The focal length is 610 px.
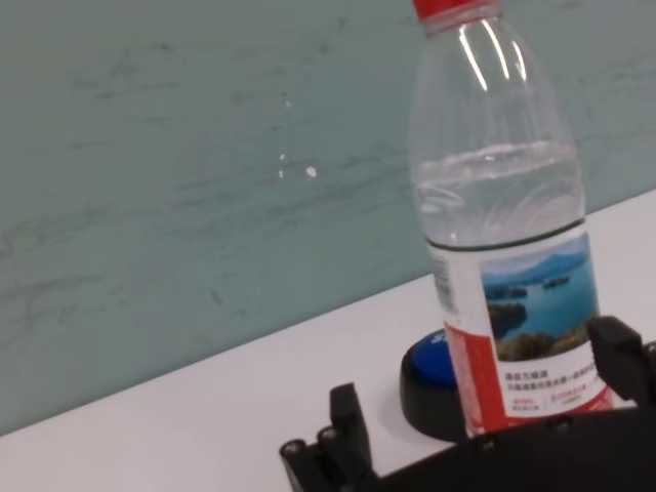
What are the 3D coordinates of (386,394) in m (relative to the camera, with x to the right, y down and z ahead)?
(0.032, 0.087, 0.391)

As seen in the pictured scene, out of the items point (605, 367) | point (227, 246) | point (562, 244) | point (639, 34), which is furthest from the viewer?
point (639, 34)

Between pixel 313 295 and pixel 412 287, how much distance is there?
0.092 m

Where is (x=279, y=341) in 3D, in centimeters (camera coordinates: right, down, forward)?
(-4.7, 7.0, 50.9)

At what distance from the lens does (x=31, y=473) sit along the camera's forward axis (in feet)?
1.310

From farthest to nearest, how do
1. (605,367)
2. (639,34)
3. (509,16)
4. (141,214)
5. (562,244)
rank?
(639,34) > (509,16) > (141,214) > (562,244) > (605,367)

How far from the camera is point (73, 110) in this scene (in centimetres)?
43.7

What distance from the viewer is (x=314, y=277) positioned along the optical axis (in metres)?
0.535

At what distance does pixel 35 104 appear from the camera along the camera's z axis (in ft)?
1.399

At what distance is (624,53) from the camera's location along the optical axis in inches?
24.18

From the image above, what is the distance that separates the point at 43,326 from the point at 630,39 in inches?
23.32

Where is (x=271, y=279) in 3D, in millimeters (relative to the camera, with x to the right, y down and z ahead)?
(-55, 18, 520)

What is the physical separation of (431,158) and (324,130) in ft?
0.974

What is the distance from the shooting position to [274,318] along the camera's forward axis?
52.7cm

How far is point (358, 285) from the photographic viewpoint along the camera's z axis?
1.817 ft

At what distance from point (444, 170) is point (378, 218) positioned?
326mm

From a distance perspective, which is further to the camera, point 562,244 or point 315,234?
point 315,234

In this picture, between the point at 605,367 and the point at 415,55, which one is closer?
the point at 605,367

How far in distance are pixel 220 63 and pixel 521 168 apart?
32.0 centimetres

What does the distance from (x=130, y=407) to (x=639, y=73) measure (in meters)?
0.570

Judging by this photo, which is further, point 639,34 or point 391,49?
point 639,34

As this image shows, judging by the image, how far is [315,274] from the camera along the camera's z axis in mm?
535

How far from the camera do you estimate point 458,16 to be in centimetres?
21.4
